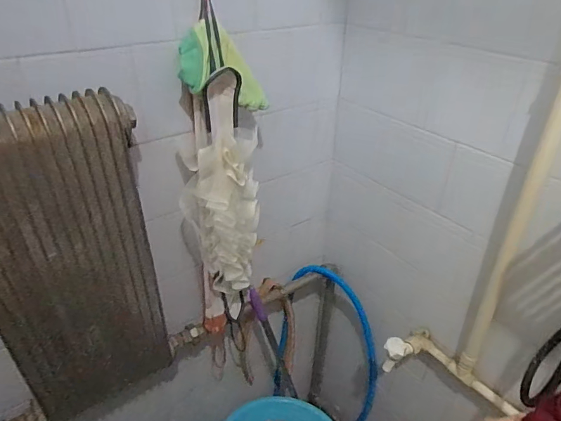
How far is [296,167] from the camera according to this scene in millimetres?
936

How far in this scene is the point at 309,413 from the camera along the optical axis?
1156 millimetres

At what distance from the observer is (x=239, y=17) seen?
2.213ft

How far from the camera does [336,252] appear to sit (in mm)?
1099

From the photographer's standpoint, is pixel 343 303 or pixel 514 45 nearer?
pixel 514 45

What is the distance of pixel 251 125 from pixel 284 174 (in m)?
0.234

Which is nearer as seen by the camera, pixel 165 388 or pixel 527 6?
pixel 527 6

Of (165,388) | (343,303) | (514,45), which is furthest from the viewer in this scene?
(343,303)

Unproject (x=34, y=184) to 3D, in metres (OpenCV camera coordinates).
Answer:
(-0.328, -0.033, 0.550)

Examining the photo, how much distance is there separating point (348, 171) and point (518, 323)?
0.469m

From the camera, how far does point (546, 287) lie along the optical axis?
0.665 m

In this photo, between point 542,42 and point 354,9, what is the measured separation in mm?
339

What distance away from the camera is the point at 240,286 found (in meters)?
0.844

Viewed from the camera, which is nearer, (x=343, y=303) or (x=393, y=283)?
(x=393, y=283)

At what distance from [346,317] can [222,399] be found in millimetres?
429

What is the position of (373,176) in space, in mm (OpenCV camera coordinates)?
(210, -74, 929)

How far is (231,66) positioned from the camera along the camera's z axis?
0.664 meters

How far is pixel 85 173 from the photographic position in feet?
1.867

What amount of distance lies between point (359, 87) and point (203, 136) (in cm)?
35.6

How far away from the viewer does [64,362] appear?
71.6 cm

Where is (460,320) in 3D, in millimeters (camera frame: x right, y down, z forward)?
(373, 229, 842)

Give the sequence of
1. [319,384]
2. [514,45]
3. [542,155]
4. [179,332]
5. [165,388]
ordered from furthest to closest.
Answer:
[319,384] → [165,388] → [179,332] → [514,45] → [542,155]

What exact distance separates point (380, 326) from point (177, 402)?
561 mm
